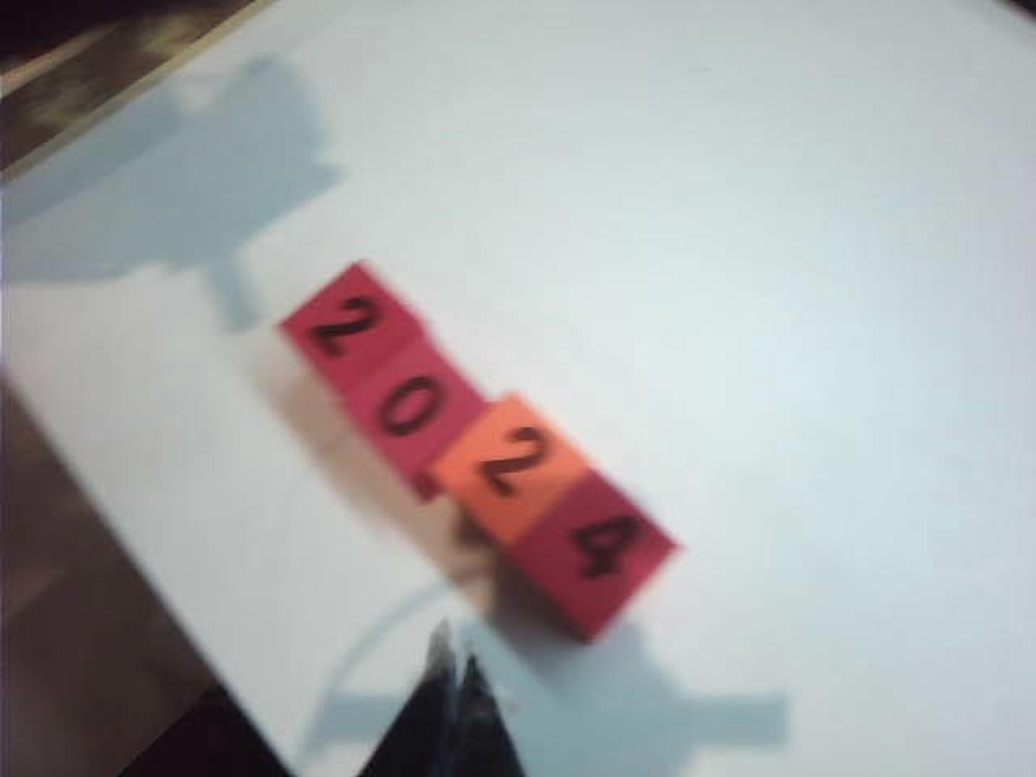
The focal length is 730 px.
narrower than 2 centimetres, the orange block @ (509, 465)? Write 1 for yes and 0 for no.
0
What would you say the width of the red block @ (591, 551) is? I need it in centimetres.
4.9 centimetres.
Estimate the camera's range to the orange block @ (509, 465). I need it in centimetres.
30.9 centimetres.
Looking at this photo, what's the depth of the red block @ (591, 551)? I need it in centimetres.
29.6 centimetres.
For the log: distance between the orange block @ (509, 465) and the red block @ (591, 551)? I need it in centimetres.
4.9 centimetres.
